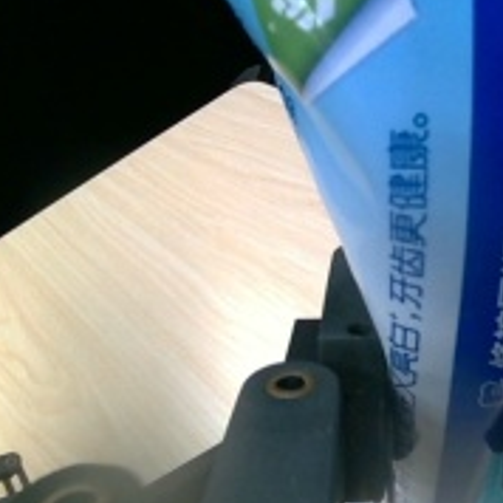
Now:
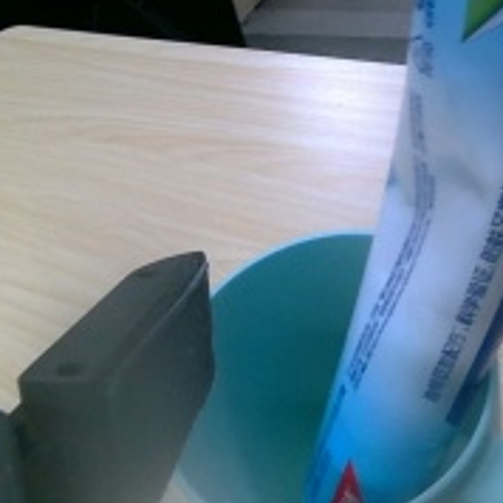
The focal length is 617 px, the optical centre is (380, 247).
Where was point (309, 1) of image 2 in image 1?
hidden
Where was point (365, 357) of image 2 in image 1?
out of view
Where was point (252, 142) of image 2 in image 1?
hidden
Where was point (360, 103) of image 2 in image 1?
out of view
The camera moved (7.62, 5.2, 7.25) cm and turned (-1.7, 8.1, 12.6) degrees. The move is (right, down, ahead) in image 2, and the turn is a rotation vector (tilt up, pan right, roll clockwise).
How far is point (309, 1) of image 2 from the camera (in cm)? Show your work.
Match in image 1: hidden, so can't triangulate
Depth by eye ≈ 183.4 cm
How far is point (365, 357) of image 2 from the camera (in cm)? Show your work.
Match in image 1: out of view, so can't triangulate
Depth by eye ≈ 15.2 cm
